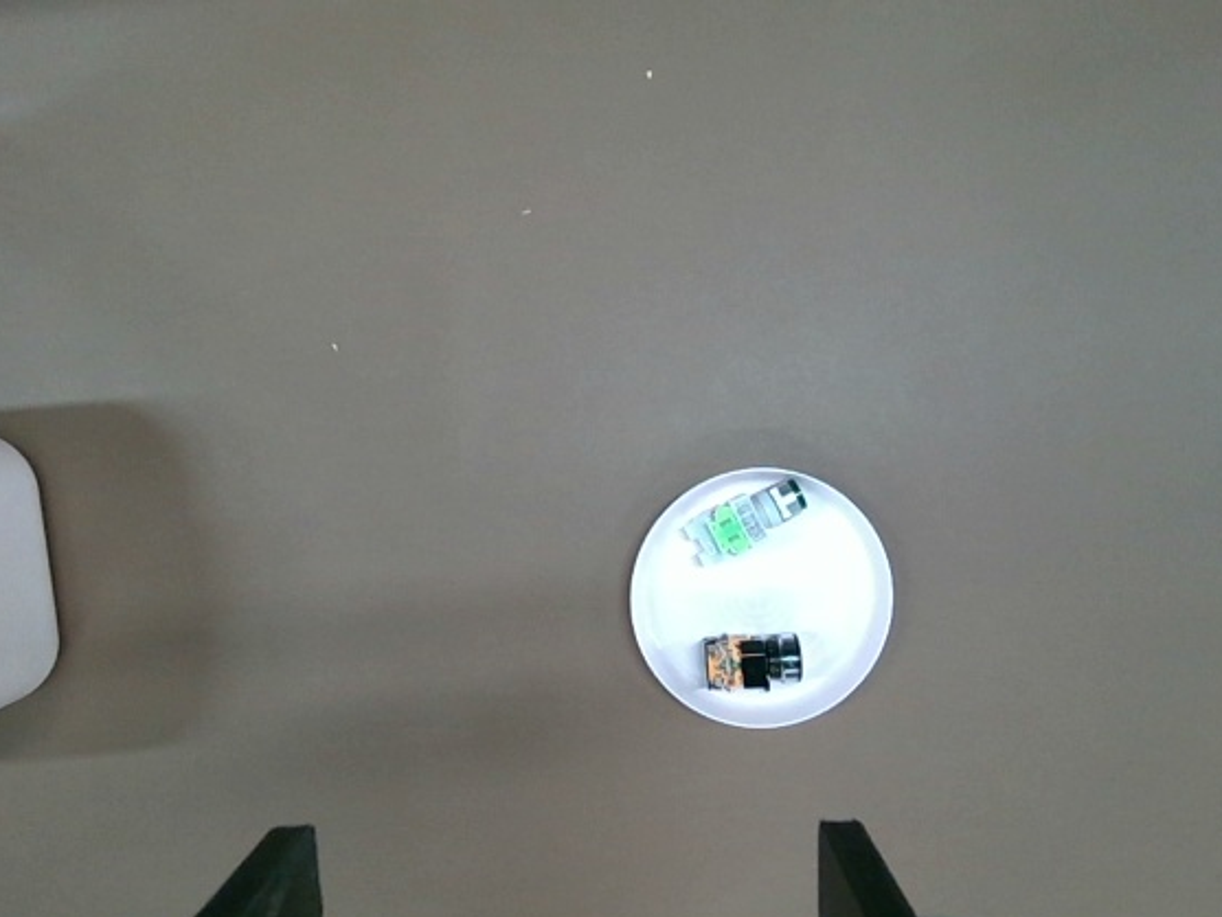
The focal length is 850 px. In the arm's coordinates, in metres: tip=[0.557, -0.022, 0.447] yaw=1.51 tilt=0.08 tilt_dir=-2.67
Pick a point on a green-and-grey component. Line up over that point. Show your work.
Green-and-grey component: at (738, 525)
Where the gripper would land: (627, 580)
Error right in the image ≈ 0.077 m
Error up in the image ≈ 0.041 m
Image right, in the arm's axes = (cos(yaw), sin(yaw)) = (cos(1.51), sin(1.51)) = (0.061, 0.998)
Image up, in the arm's axes = (-sin(yaw), cos(yaw)) = (-0.998, 0.061)
Move = error right × image right + error up × image up = 0.077 × (0.061, 0.998) + 0.041 × (-0.998, 0.061) = (-0.036, 0.079) m
New position = tip + move = (0.557, -0.022) + (-0.036, 0.079) = (0.521, 0.057) m
Length of the move = √((-0.036)² + 0.079²) = 0.087 m
Already lined up (within 0.02 m)? 0.087 ≥ 0.02, so no
